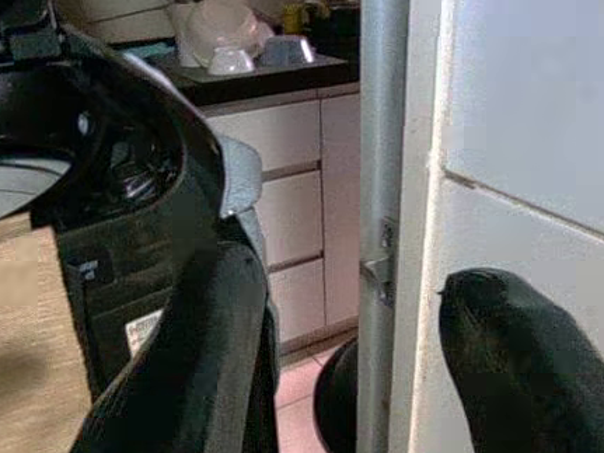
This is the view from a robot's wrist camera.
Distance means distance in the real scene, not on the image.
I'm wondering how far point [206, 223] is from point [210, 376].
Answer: approx 0.273 m
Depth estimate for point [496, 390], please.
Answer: That's 0.078 m.
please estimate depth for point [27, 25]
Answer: 0.529 m or so.
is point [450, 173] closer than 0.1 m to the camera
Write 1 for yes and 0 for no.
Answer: 0
